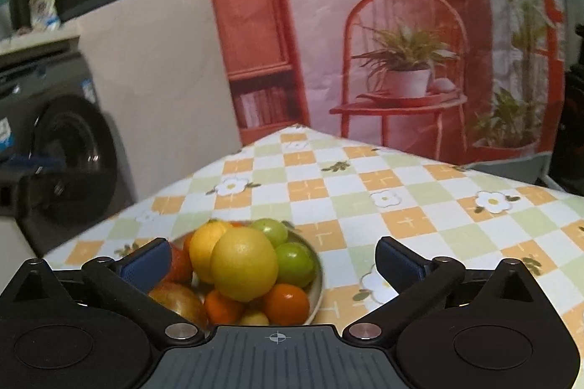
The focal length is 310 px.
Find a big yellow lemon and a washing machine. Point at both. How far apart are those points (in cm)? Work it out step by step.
Big yellow lemon: pixel (245, 267), depth ~ 23.0 cm
Washing machine: pixel (33, 103), depth ~ 78.3 cm
Offset in the image plane ~ 81.5 cm
Depth offset = 78.3 - 23.0 = 55.3 cm
Distance = sqrt(offset in the image plane**2 + depth offset**2) = sqrt(81.5**2 + 55.3**2) = 98.5 cm
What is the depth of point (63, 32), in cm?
96.5
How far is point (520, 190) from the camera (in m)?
0.35
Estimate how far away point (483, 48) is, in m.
0.78
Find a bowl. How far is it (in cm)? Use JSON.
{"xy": [314, 290], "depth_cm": 26.0}
